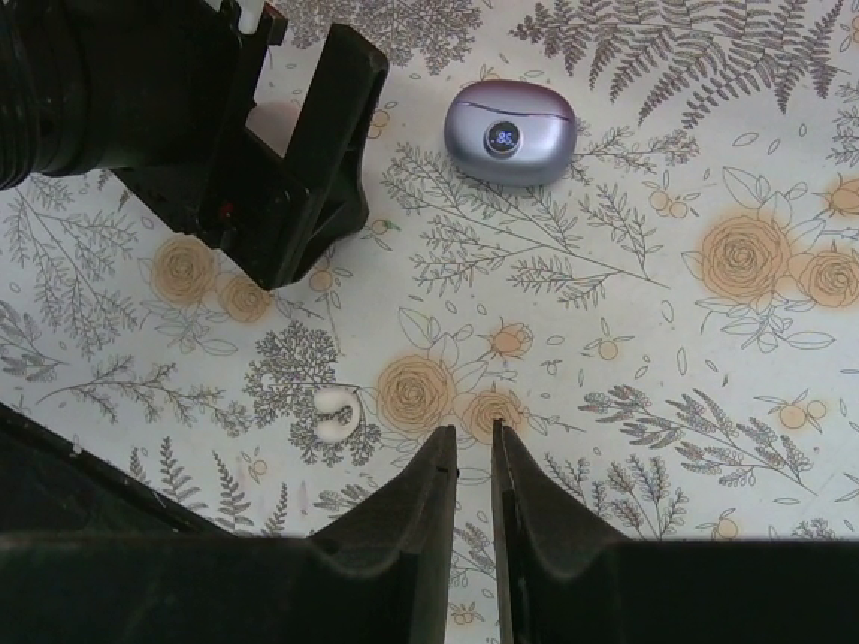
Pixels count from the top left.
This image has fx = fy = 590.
### Tell me how wide the lavender oval case seen at (510,130) is. Report lengths in cm. Roughly is fine.
6

